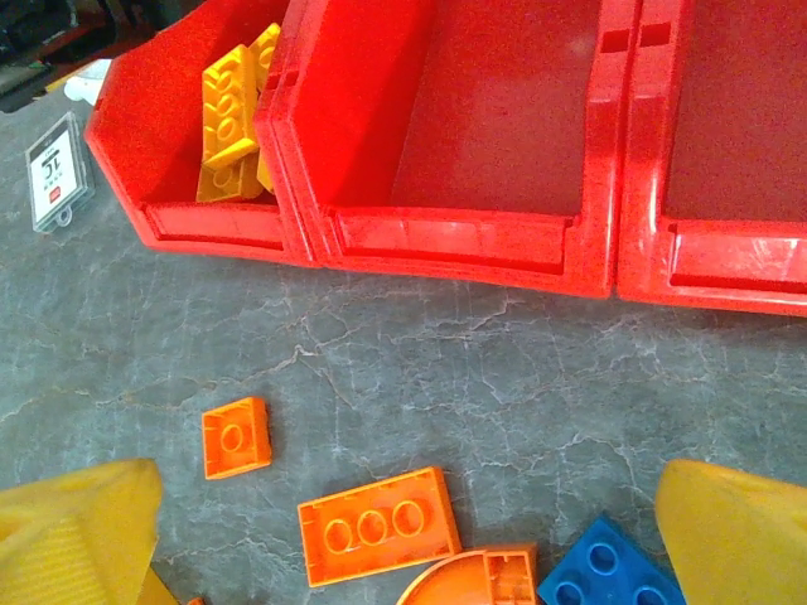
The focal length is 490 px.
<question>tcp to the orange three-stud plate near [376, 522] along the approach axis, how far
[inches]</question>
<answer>It's 2.7 inches.</answer>
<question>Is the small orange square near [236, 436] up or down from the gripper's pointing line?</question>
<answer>In gripper coordinates, pointing straight at the small orange square near [236, 436] requires the gripper to move down.</answer>
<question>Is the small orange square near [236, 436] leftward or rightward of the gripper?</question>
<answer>I'm going with left.</answer>
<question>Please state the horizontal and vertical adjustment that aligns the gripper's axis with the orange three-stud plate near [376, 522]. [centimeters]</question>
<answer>Go 1.3 centimeters to the left and 9.3 centimeters down.</answer>
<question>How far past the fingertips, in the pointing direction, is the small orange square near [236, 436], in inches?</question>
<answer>The small orange square near [236, 436]: 4.5 inches.</answer>
